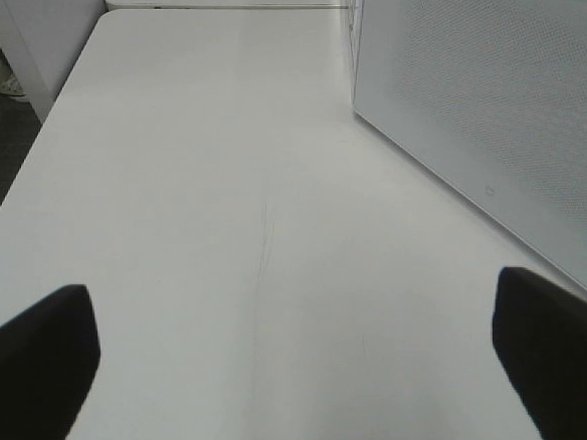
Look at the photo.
* **camera depth of pixel x=360, y=165:** 19.7 inches
* **depth order pixel x=454, y=42 vs pixel x=206, y=14 - farther:** Pixel x=206, y=14
* **further back: pixel x=292, y=137 or pixel x=316, y=287:** Pixel x=292, y=137
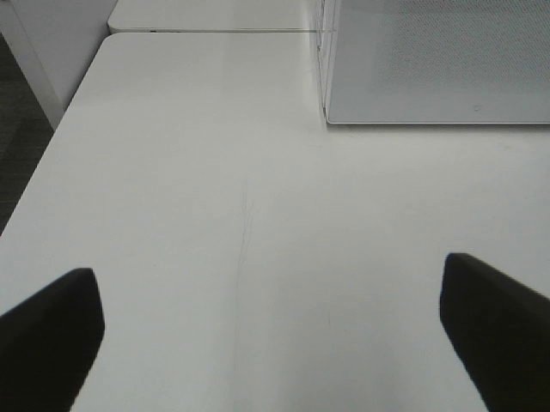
* **camera depth of pixel x=342, y=331:** 14.6 inches
* **depth order pixel x=274, y=44 vs pixel x=187, y=336 - farther:** Pixel x=274, y=44
* **further back: pixel x=540, y=253 or pixel x=159, y=393:** Pixel x=540, y=253
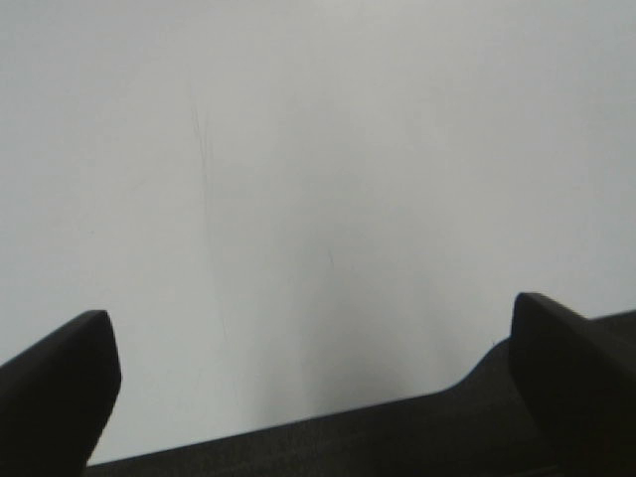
* **camera depth of pixel x=383, y=134:** 15.3 inches
* **depth order pixel x=455, y=39 vs pixel x=67, y=245 - farther:** Pixel x=455, y=39
* **further back: pixel x=281, y=112 or pixel x=158, y=311:** Pixel x=281, y=112
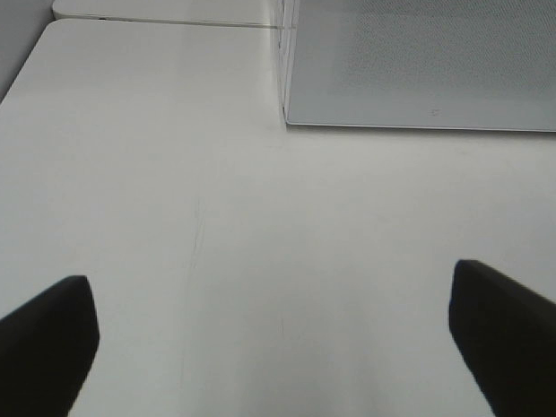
* **camera depth of pixel x=438, y=295:** 16.0 inches
* **depth order pixel x=276, y=288 vs pixel x=11, y=59 - farther:** Pixel x=11, y=59
* **further back: pixel x=375, y=324 or pixel x=13, y=108:** Pixel x=13, y=108
